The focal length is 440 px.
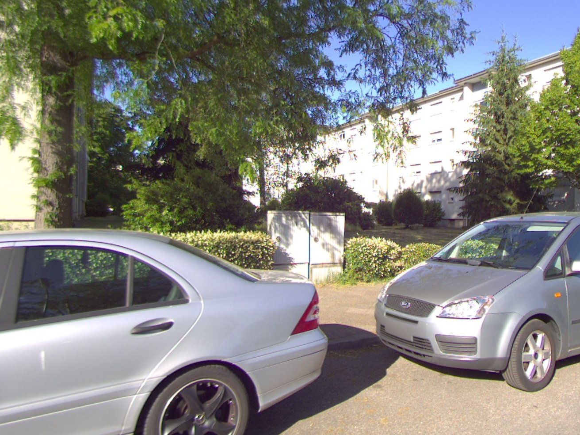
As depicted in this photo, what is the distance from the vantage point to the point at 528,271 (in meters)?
3.90

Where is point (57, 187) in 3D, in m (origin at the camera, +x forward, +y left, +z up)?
(10.32, 5.08, 0.64)

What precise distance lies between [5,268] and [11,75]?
114 inches

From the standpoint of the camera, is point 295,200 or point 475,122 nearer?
point 475,122

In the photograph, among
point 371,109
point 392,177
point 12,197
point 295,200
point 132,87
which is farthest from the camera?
point 392,177

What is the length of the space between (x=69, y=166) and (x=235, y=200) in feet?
24.2

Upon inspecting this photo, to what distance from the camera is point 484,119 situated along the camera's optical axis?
2596 cm

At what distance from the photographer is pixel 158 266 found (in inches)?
111

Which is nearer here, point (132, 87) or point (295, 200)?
point (132, 87)

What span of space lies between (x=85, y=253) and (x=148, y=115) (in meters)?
3.76

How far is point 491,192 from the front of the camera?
25373 millimetres

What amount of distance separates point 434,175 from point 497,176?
13.6 meters

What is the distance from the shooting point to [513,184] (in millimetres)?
25365

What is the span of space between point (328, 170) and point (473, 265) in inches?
263

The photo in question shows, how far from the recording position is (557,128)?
18.2 m

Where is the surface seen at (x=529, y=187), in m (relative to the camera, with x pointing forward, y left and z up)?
(25.49, -14.91, 1.80)

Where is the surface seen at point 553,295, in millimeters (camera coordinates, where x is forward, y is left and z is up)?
(3825, -2470, -702)

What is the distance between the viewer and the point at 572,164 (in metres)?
19.0

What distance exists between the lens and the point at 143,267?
2752 mm

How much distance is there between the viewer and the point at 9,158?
63.1 feet

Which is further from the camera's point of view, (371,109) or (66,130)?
(66,130)

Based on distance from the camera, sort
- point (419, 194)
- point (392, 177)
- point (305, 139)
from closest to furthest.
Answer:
1. point (305, 139)
2. point (419, 194)
3. point (392, 177)

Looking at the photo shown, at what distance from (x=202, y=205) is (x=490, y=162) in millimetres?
19128
